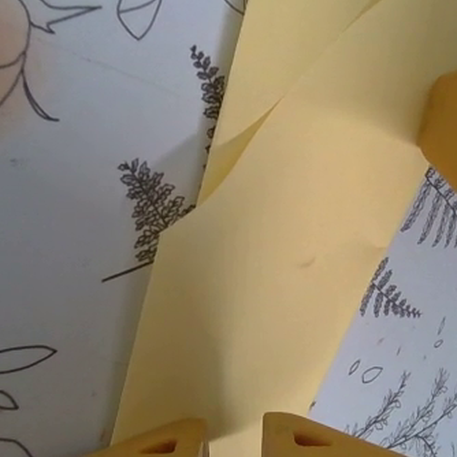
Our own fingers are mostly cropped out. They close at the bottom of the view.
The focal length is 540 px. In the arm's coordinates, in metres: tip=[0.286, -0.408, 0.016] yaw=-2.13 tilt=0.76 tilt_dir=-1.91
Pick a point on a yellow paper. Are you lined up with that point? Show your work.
Yellow paper: pixel (259, 278)
Spot straight below the gripper: (221, 432)
Offset right in the image ≈ 0.008 m
Offset up in the image ≈ 0.027 m
Image right, in the arm's axes = (cos(yaw), sin(yaw)) = (cos(-2.13), sin(-2.13)) = (-0.531, -0.848)
Image up, in the arm's axes = (-sin(yaw), cos(yaw)) = (0.848, -0.531)
Move = offset right · image right + offset up · image up = 0.008 · (-0.531, -0.848) + 0.027 · (0.848, -0.531) = (0.019, -0.021) m
Goal = tip + move = (0.286, -0.408) + (0.019, -0.021) = (0.305, -0.429) m
Length of the move = √(0.019² + (-0.021)²) = 0.028 m
Lined up (within 0.02 m)? 0.028 ≥ 0.02, so no
